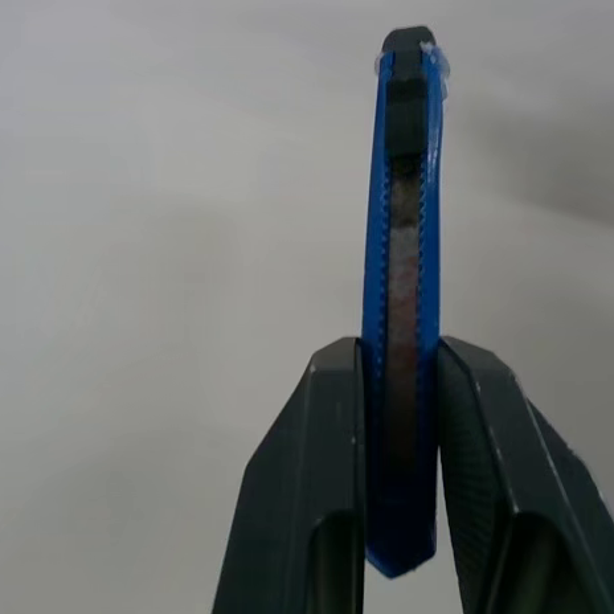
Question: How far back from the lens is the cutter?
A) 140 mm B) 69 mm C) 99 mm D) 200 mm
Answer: C

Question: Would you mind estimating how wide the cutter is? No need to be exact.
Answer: 14 mm

